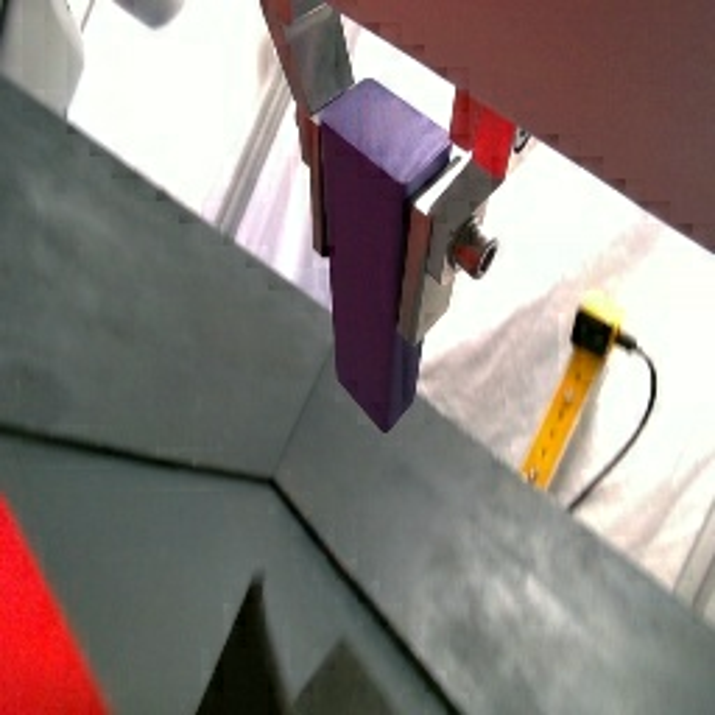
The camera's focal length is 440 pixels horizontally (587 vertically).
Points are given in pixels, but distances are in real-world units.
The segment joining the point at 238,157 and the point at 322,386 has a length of 60.5 centimetres.
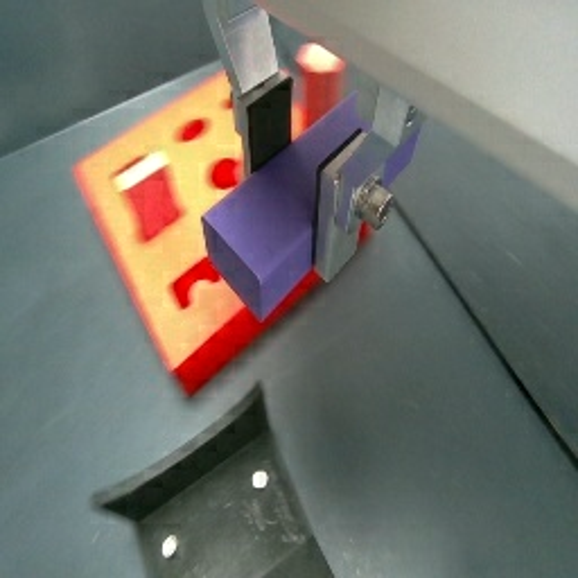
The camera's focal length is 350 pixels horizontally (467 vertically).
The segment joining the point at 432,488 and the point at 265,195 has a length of 23.8 centimetres.
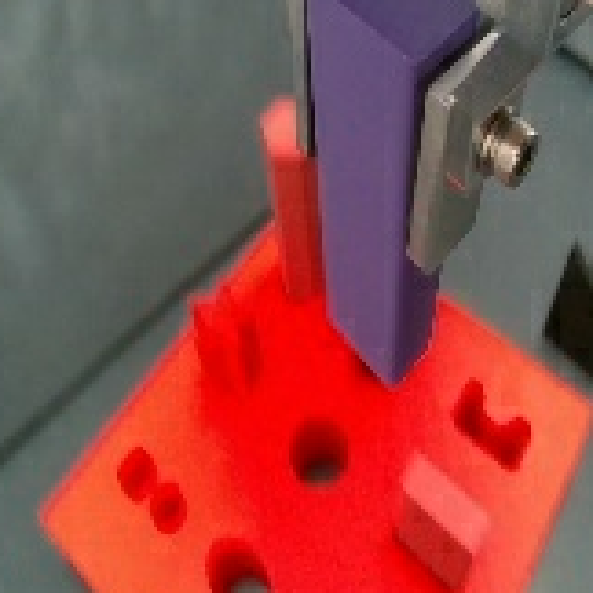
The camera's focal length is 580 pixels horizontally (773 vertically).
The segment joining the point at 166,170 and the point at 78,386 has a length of 13.4 centimetres.
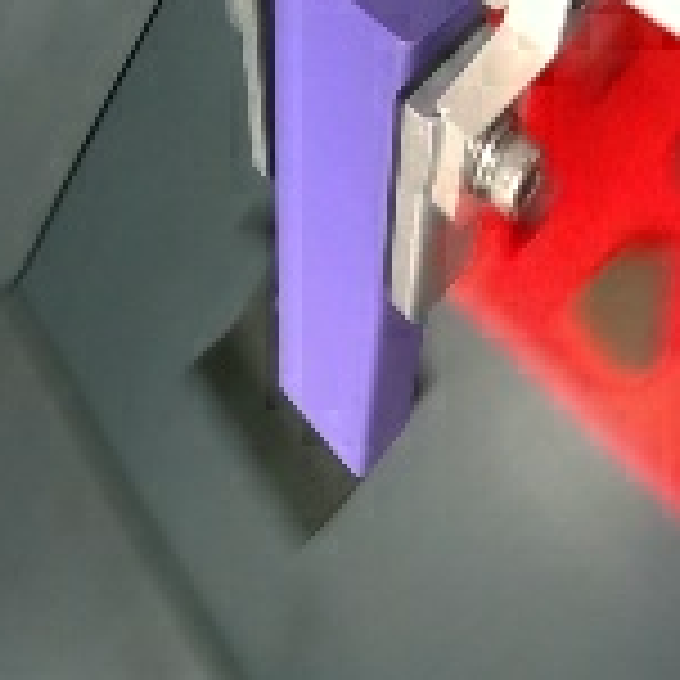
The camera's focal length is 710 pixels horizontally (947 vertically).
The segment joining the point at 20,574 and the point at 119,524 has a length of 7.5 centimetres.
